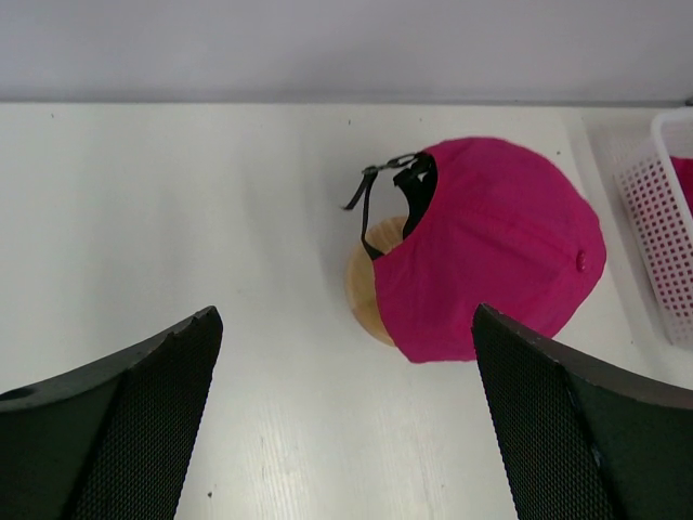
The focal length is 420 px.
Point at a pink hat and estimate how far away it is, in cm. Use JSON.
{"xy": [501, 233], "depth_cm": 27.2}
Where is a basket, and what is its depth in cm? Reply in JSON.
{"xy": [651, 190], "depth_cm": 57.2}
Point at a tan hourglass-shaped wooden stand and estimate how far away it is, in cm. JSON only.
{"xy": [383, 235], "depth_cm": 48.8}
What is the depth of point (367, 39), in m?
0.461
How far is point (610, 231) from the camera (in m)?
0.609
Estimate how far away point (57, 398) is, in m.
0.071
